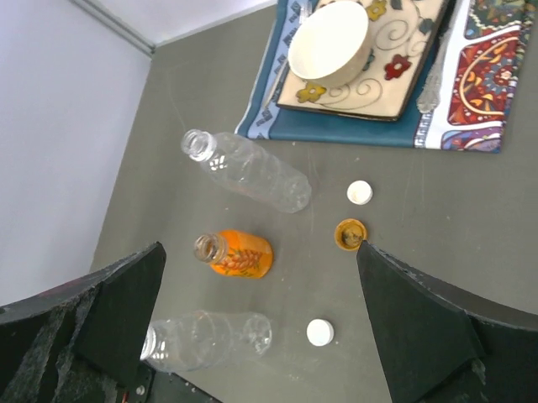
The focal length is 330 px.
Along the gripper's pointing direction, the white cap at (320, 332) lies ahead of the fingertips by 2 inches.
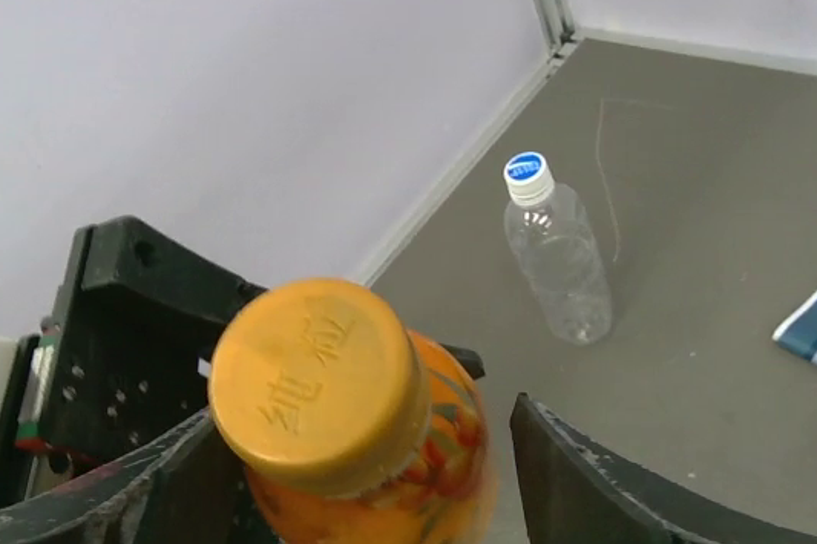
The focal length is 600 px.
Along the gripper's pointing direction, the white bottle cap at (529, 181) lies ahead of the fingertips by 10 inches.
